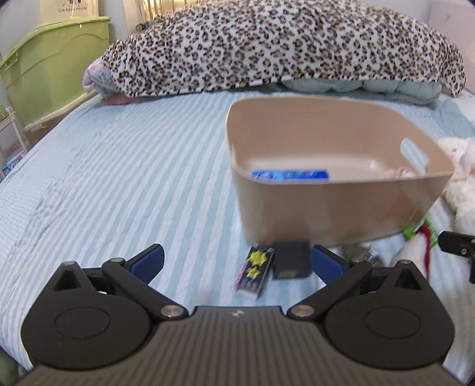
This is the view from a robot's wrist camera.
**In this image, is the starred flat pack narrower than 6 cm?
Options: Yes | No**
Yes

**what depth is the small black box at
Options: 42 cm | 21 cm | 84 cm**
21 cm

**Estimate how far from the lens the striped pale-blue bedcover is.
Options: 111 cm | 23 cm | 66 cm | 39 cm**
39 cm

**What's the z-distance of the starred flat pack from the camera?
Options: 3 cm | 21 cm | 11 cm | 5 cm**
21 cm

